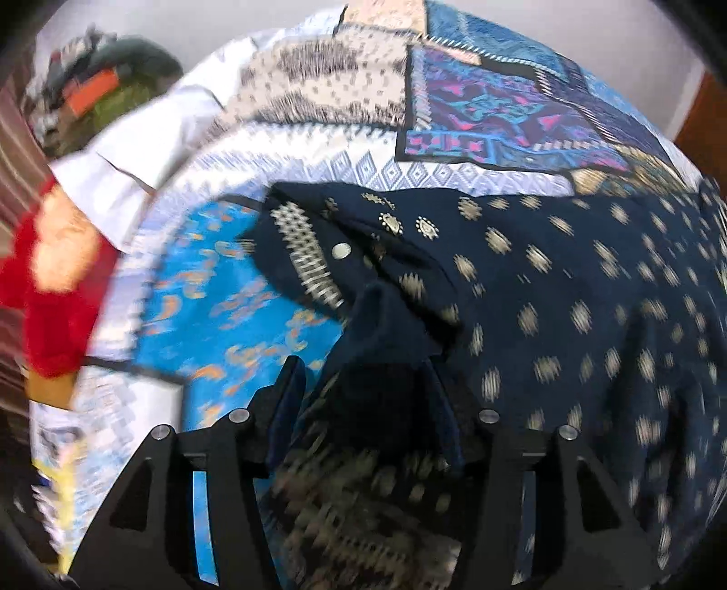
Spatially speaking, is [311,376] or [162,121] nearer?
[311,376]

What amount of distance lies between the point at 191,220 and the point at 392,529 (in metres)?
0.210

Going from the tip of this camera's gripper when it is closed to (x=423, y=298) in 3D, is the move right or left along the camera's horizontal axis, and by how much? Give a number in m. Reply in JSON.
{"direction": "right", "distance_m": 0.025}

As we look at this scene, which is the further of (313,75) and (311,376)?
(313,75)

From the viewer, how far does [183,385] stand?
111 millimetres

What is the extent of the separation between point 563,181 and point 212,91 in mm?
430

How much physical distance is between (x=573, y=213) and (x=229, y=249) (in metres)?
0.201

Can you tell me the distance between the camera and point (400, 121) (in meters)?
0.207

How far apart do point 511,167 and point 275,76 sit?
10.85 inches

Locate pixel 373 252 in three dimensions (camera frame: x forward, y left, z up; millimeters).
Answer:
(128, -4, 19)

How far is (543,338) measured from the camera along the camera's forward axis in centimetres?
10.7

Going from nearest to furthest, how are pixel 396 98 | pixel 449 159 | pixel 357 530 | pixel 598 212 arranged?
pixel 357 530, pixel 598 212, pixel 449 159, pixel 396 98

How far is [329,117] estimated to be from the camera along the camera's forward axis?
0.208 metres

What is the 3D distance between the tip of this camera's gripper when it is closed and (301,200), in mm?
87

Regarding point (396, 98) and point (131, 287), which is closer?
point (131, 287)

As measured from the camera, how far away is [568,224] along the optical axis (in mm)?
117

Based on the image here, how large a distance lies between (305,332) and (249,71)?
14.18 inches

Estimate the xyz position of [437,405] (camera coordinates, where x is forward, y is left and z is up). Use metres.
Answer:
(0.086, -0.025, -0.038)

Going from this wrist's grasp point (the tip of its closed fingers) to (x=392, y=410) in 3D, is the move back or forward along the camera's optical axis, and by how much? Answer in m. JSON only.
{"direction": "back", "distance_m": 0.023}

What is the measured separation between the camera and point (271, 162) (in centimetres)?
18.7

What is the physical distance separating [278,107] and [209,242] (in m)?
0.164

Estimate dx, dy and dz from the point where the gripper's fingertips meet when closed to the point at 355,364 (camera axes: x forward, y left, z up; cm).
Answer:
(-2.4, 0.3, 0.7)

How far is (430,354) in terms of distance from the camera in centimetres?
11.3

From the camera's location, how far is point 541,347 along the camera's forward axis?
0.107 metres

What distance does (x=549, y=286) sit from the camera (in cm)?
11.0

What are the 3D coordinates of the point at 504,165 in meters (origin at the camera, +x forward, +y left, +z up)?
(0.161, -0.097, 0.088)

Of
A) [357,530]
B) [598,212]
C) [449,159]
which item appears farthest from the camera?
[449,159]
